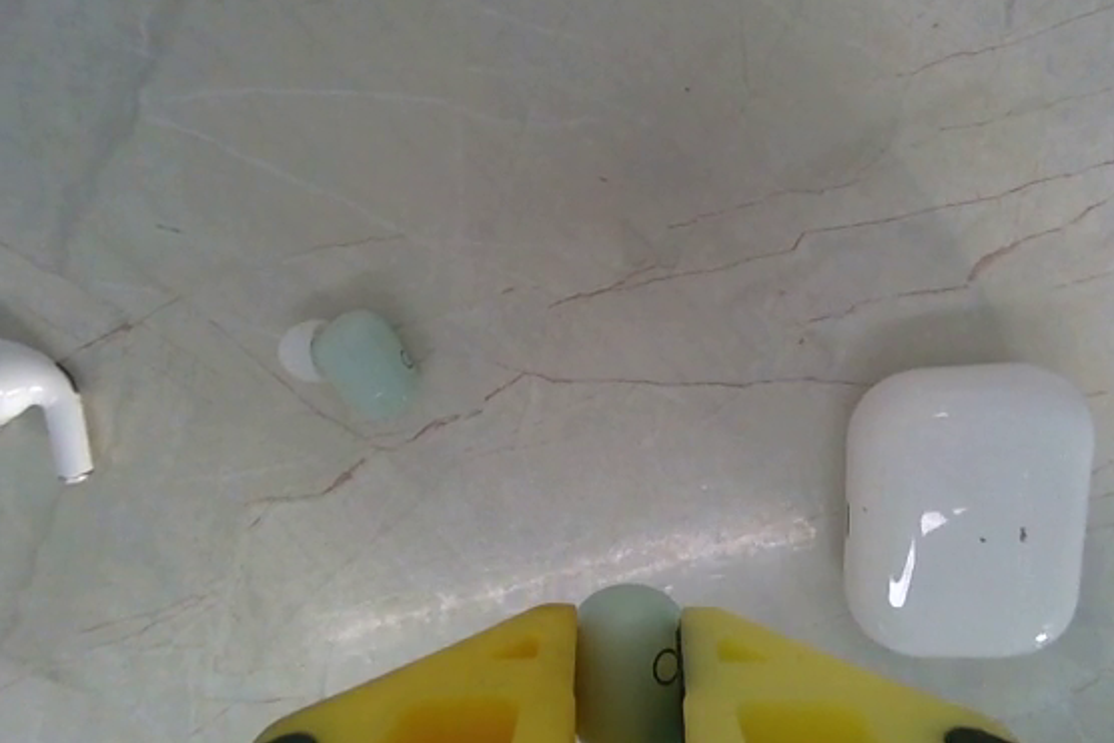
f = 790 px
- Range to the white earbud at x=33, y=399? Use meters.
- Around 0.156 meters
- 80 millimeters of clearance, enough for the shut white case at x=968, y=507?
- Yes
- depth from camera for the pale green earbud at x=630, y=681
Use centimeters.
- Around 8.7 centimeters
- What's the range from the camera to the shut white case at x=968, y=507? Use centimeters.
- Around 14.4 centimeters
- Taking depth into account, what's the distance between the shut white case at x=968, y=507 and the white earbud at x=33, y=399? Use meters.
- Around 0.183 meters
